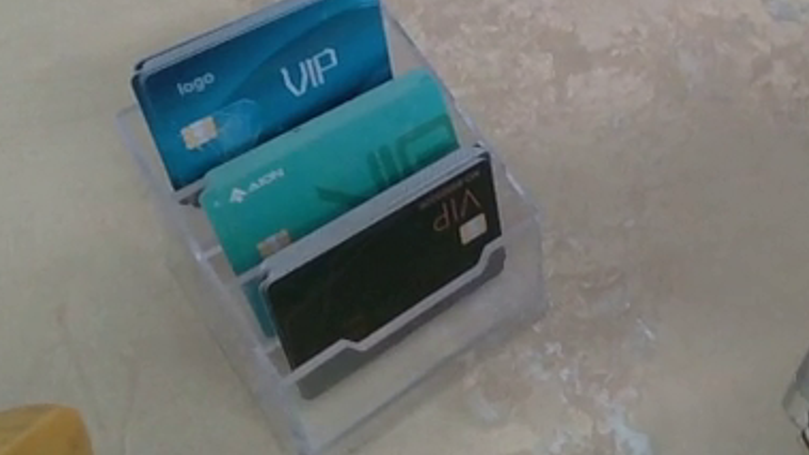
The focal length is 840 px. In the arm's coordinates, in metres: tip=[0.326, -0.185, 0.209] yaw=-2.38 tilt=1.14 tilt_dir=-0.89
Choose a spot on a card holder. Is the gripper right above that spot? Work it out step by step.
Card holder: pixel (323, 396)
Spot straight below the gripper: below the picture
Error right in the picture ≈ -0.025 m
Error up in the picture ≈ 0.072 m
Picture right, in the arm's axes = (cos(yaw), sin(yaw)) = (cos(-2.38), sin(-2.38)) = (-0.724, -0.690)
Picture up, in the arm's axes = (-sin(yaw), cos(yaw)) = (0.690, -0.724)
Move = error right · picture right + error up · picture up = -0.025 · (-0.724, -0.690) + 0.072 · (0.690, -0.724) = (0.068, -0.035) m
Goal = tip + move = (0.326, -0.185) + (0.068, -0.035) = (0.394, -0.220) m
Length of the move = √(0.068² + (-0.035)²) = 0.076 m
Lined up (within 0.02 m)? 0.076 ≥ 0.02, so no
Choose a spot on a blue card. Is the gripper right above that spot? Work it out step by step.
Blue card: pixel (244, 82)
Spot straight below the gripper: below the picture
Error right in the picture ≈ -0.062 m
Error up in the picture ≈ 0.153 m
Picture right, in the arm's axes = (cos(yaw), sin(yaw)) = (cos(-2.38), sin(-2.38)) = (-0.724, -0.690)
Picture up, in the arm's axes = (-sin(yaw), cos(yaw)) = (0.690, -0.724)
Move = error right · picture right + error up · picture up = -0.062 · (-0.724, -0.690) + 0.153 · (0.690, -0.724) = (0.150, -0.068) m
Goal = tip + move = (0.326, -0.185) + (0.150, -0.068) = (0.476, -0.253) m
Length of the move = √(0.150² + (-0.068)²) = 0.165 m
Lined up (within 0.02 m)? 0.165 ≥ 0.02, so no
